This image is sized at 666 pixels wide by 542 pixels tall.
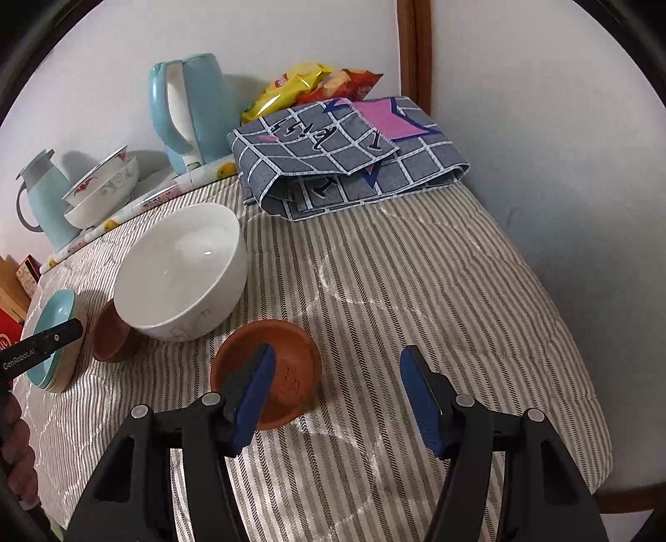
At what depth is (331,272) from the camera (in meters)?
0.214

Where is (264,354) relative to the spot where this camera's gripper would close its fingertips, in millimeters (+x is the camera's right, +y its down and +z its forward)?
(-32, -7, -28)

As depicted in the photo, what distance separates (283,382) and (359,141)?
27.2 centimetres

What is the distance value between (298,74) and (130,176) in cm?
35.0

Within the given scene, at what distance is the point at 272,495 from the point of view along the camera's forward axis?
0.117 meters

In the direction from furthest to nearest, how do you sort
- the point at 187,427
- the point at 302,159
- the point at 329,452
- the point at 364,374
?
the point at 302,159 > the point at 364,374 > the point at 329,452 > the point at 187,427

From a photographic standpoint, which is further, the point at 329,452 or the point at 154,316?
the point at 154,316

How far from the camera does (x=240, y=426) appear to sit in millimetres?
67

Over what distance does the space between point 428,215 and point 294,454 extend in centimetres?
24.3

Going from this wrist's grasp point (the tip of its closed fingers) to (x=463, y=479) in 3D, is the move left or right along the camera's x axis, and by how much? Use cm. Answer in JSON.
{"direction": "right", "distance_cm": 2.9}

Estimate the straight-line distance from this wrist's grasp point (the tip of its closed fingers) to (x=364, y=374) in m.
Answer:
0.044

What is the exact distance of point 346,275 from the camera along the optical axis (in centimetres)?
21.1

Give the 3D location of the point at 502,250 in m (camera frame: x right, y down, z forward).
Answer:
(0.162, -0.033, 0.215)

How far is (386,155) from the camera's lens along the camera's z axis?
0.856ft

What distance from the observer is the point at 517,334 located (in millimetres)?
164

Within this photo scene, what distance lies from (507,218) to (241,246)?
407 mm

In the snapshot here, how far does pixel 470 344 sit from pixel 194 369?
21.1 centimetres

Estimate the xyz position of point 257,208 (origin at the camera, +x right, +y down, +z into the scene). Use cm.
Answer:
(-9.3, -8.8, 27.8)

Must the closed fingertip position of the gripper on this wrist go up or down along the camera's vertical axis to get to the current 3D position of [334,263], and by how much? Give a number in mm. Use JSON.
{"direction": "up", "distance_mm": 54}

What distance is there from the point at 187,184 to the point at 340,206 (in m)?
0.240

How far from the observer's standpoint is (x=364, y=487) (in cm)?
11.9

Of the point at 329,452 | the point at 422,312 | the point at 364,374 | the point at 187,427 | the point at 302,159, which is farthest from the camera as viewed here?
the point at 302,159

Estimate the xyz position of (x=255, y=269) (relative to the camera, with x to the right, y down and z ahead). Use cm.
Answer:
(-7.5, -1.4, 22.4)

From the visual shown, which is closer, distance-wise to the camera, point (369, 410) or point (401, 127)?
point (369, 410)

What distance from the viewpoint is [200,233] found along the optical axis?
0.204 metres

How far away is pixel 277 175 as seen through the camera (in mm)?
209

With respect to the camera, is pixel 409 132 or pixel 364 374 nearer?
pixel 364 374
